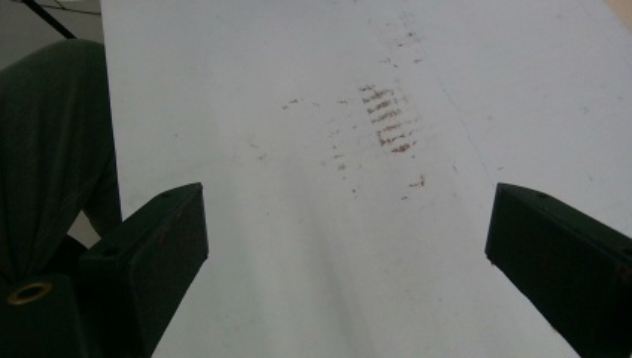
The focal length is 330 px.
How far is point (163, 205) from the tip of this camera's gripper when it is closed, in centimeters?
5.7

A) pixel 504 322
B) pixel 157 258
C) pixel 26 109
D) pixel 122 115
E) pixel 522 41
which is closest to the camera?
pixel 157 258

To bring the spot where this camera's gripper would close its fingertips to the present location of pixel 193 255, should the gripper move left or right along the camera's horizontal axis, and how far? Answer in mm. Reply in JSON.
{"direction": "left", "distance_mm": 41}

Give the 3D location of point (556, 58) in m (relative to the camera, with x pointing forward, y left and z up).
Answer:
(0.311, -0.233, 0.116)

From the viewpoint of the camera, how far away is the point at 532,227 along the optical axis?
0.080 metres

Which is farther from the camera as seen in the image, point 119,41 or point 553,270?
point 119,41

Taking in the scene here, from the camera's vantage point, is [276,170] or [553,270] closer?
[553,270]

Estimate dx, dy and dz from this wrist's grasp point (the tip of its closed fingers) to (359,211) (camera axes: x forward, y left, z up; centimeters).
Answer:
(14.9, -2.7, -2.0)

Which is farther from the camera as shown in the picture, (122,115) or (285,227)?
(122,115)

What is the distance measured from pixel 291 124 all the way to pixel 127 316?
239 millimetres

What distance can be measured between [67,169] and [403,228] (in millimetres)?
420

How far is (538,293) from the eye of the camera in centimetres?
8.0

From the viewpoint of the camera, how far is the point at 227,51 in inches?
12.37

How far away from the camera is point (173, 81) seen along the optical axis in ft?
0.995

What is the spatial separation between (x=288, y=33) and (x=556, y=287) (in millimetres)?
310

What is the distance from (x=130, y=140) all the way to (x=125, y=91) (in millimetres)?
52

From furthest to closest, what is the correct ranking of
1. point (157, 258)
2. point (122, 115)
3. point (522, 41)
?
point (522, 41) → point (122, 115) → point (157, 258)

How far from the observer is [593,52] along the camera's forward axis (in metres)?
0.313

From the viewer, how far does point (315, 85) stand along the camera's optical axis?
0.300 m

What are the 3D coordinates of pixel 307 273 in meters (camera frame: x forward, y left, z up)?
(0.246, 0.006, -0.072)

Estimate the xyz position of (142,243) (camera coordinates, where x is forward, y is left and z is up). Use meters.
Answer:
(0.064, 0.034, -0.013)

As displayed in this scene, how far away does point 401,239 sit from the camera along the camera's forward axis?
0.834 ft

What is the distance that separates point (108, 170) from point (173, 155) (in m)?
0.244

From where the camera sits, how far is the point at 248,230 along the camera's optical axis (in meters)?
0.257

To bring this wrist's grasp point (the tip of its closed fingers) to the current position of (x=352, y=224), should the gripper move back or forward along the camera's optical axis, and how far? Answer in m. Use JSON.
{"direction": "forward", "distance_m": 0.146}

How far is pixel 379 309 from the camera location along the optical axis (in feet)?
0.781

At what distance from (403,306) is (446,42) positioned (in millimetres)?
250
